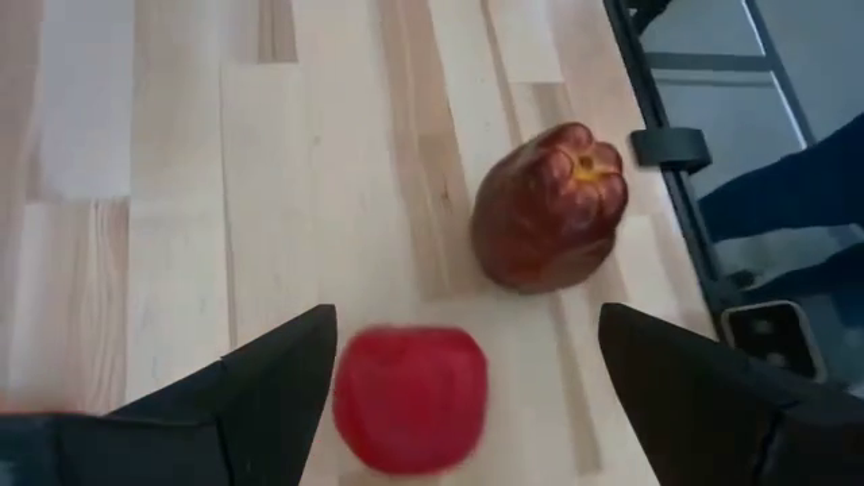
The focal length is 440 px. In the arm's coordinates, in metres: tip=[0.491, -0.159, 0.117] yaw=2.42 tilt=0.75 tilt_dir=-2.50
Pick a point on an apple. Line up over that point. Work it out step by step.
Apple: at (409, 400)
Where the gripper would land: (429, 359)
Offset right in the image ≈ -0.007 m
Offset up in the image ≈ -0.014 m
Image right, in the arm's axes = (cos(yaw), sin(yaw)) = (cos(2.42), sin(2.42)) = (-0.751, 0.661)
Image up, in the arm's axes = (-sin(yaw), cos(yaw)) = (-0.661, -0.751)
Move = offset right · image right + offset up · image up = -0.007 · (-0.751, 0.661) + (-0.014) · (-0.661, -0.751) = (0.015, 0.006) m
New position = tip + move = (0.491, -0.159) + (0.015, 0.006) = (0.506, -0.153) m
Length of the move = √(0.015² + 0.006²) = 0.016 m
Lined up before the move (within 0.02 m)? 0.016 < 0.02, so yes
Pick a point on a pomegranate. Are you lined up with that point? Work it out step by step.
Pomegranate: at (548, 208)
Where the gripper would land: (429, 359)
Offset right in the image ≈ 0.049 m
Offset up in the image ≈ 0.063 m
Image right, in the arm's axes = (cos(yaw), sin(yaw)) = (cos(2.42), sin(2.42)) = (-0.751, 0.661)
Image up, in the arm's axes = (-sin(yaw), cos(yaw)) = (-0.661, -0.751)
Move = offset right · image right + offset up · image up = 0.049 · (-0.751, 0.661) + 0.063 · (-0.661, -0.751) = (-0.078, -0.015) m
New position = tip + move = (0.491, -0.159) + (-0.078, -0.015) = (0.413, -0.174) m
Length of the move = √((-0.078)² + (-0.015)²) = 0.079 m
Lined up (within 0.02 m)? 0.079 ≥ 0.02, so no
